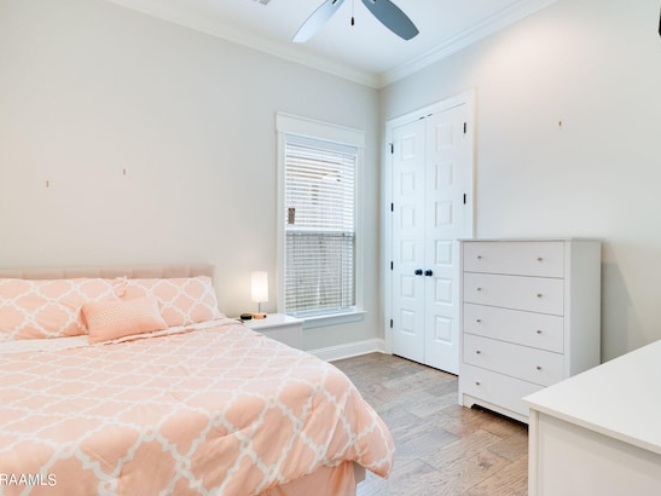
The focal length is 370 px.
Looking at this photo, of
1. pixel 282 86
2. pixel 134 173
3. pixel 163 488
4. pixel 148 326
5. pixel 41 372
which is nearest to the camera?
pixel 163 488

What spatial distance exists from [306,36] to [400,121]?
1.74 meters

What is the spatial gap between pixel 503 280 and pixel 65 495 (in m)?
2.50

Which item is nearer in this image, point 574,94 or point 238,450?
point 238,450

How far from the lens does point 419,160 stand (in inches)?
149

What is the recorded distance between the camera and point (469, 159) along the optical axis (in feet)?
10.9

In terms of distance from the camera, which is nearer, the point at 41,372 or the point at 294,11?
the point at 41,372

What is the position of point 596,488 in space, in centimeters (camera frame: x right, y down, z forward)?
(63, 57, 86)

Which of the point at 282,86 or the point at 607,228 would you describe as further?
the point at 282,86

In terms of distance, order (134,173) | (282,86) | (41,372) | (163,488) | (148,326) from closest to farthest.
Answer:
(163,488) → (41,372) → (148,326) → (134,173) → (282,86)

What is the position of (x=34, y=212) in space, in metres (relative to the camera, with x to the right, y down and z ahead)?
(-2.04, -0.25, 2.58)

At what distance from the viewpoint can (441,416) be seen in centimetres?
264

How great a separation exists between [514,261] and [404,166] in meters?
1.83

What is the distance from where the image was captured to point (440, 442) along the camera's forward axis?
2.30m

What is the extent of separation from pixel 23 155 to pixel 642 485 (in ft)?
11.4

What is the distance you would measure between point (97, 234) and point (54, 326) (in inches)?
30.6

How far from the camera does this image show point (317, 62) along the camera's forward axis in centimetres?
380

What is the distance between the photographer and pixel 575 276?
2239mm

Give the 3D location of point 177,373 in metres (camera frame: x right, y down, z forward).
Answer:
(-0.68, 0.56, 1.66)

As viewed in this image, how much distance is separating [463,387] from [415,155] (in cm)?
229

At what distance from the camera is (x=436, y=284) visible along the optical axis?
3.63m

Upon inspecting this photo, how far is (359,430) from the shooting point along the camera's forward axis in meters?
1.59

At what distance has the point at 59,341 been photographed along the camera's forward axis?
2164mm
